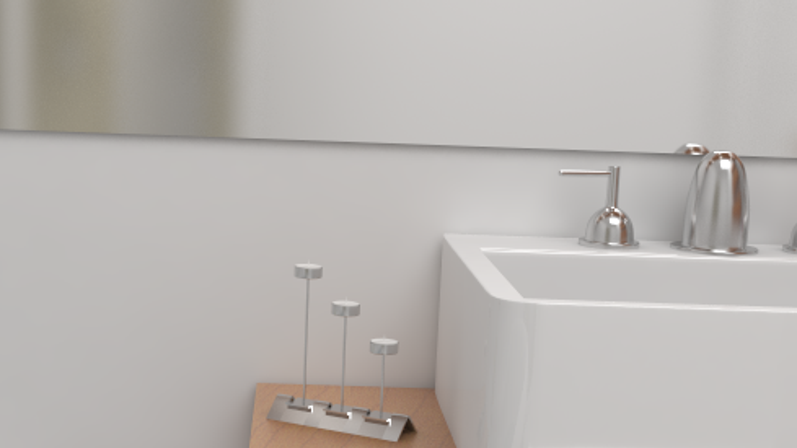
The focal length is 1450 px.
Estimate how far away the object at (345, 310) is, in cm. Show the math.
Edges: (318, 264), (288, 424)
True size ~ 19.8 cm
Size in pixels = sqrt((318 - 288)**2 + (424 - 264)**2) = 163 px
Depth = focal length * true size / size in pixels = 1450 * 19.8 / 163 = 176.1 cm
